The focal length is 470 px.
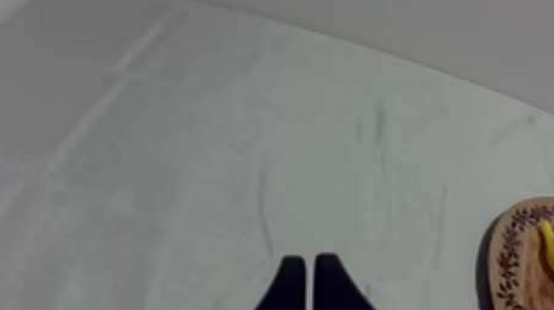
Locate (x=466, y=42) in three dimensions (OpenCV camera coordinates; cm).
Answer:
(27.7, -16.7, 63.7)

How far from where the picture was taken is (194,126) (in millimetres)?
450

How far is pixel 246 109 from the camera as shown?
48.6cm

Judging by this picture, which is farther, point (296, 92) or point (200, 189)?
point (296, 92)

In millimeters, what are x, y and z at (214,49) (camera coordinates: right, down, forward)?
(-77, -131, 566)

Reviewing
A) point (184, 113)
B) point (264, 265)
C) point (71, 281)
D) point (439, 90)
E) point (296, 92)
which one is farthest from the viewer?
point (439, 90)

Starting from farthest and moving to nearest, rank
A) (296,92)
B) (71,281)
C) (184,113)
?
(296,92) > (184,113) > (71,281)

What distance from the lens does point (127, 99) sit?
0.459 metres

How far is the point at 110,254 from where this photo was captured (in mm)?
324

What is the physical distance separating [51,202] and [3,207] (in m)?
0.043

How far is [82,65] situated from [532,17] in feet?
1.995

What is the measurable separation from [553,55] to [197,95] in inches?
20.80

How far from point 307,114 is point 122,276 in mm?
271

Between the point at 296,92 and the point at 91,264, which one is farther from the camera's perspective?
the point at 296,92

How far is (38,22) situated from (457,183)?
21.66 inches

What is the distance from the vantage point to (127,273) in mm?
315

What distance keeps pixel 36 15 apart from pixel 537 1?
2.296 feet

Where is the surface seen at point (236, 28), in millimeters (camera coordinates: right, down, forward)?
(-56, -171, 618)

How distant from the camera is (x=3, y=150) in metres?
0.371

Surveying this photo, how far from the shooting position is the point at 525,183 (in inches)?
19.75

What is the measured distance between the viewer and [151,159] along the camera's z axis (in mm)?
405

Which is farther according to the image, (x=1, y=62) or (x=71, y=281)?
(x=1, y=62)

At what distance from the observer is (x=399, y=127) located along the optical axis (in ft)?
1.715
